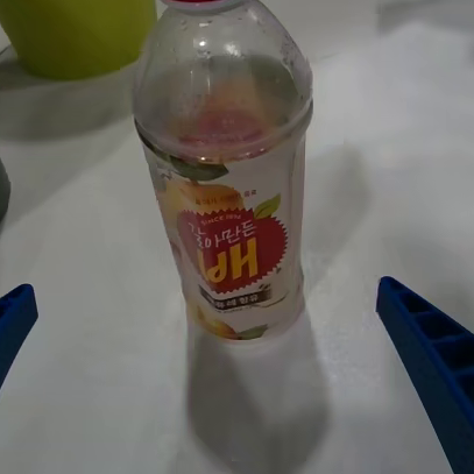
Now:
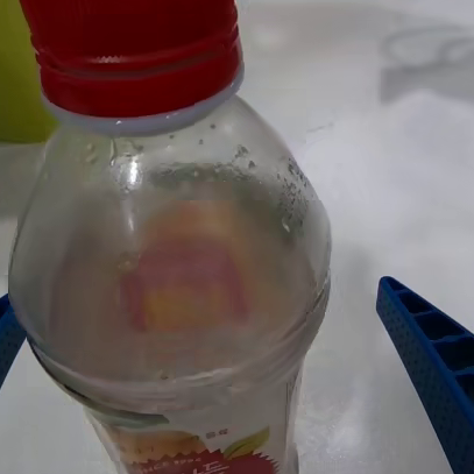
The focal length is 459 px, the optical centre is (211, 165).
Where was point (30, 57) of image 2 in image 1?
[78, 5]
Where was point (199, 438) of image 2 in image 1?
[240, 195]
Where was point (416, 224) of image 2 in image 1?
[400, 128]
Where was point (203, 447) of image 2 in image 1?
[242, 205]
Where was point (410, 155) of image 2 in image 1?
[400, 76]
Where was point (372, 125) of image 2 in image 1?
[369, 53]
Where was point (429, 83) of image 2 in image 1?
[422, 16]
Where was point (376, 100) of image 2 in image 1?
[374, 33]
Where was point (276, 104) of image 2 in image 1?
hidden
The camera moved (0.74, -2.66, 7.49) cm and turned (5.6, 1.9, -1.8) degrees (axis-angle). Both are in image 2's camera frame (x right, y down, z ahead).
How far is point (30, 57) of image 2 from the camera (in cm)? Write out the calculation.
Match in image 1: (78, 5)
Lens distortion: small
Corrected for the turn = (78, 5) rotated by (-5.6, -1.9, 1.8) degrees = (70, 48)
Shift in x = 70 - 30 = 40 px
Pixels from centre = 70 - 211 = -141 px
Depth = (focal length * move right - pixels from centre * move ahead) / shift = (459 * 0.74 - (-141) * 7.49) / 40 = (339.66 - (-1056.09)) / 40 = 1395.75 / 40 = 34.9 cm
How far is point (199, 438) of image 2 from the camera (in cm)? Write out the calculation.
Match in image 1: (240, 195)
Lens distortion: small
Corrected for the turn = (240, 195) rotated by (-5.6, -1.9, 1.8) degrees = (223, 241)
Shift in y = 241 - 438 = -197 px
Pixels from centre = 241 - 165 = 76 px
Depth = (focal length * move down - pixels from centre * move ahead) / shift = (459 * (-2.66) - 76 * 7.49) / (-197) = (-1220.94 - 569.24) / (-197) = -1790.18 / (-197) = 9.1 cm
